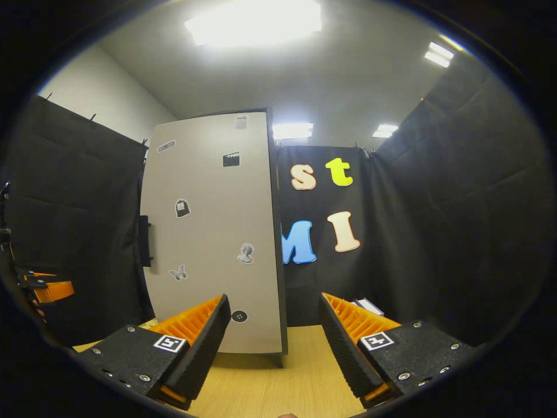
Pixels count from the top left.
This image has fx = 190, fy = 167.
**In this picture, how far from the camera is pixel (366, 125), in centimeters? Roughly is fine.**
Maybe 270 centimeters.

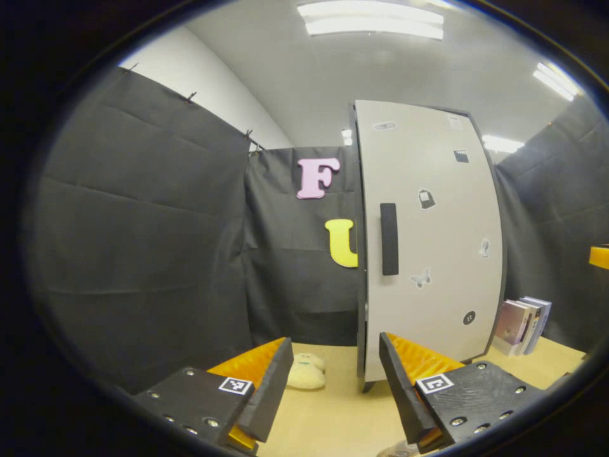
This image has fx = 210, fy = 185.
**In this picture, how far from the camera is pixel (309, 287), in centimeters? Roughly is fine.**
Maybe 107 centimeters.

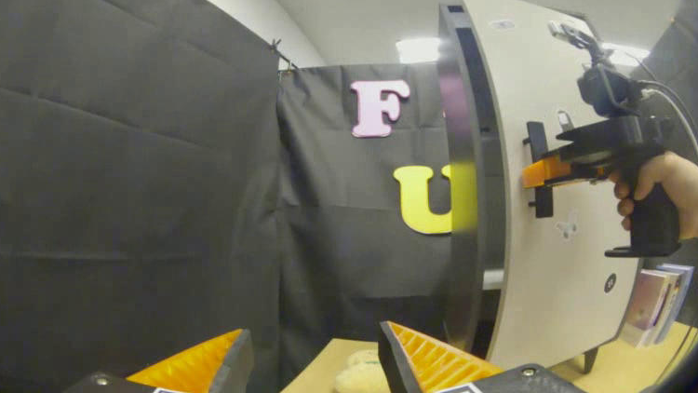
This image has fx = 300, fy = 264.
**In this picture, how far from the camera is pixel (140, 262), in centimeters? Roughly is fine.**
Maybe 63 centimeters.

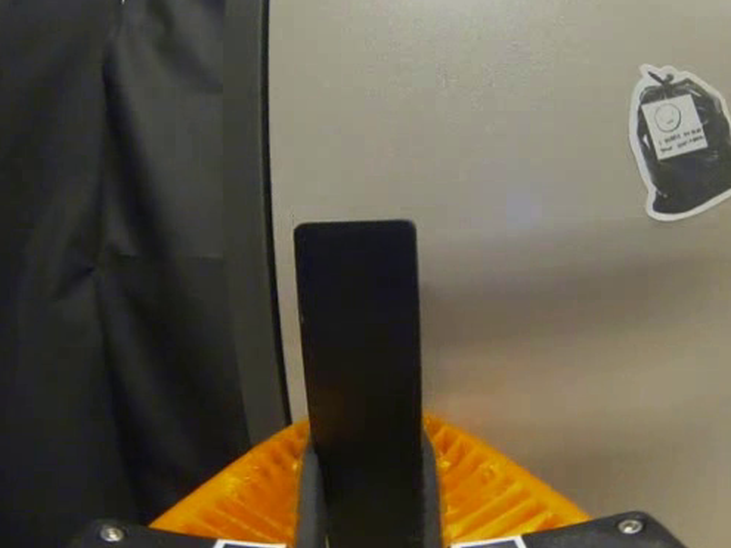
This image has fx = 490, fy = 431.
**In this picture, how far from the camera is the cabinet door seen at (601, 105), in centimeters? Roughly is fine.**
Maybe 13 centimeters.

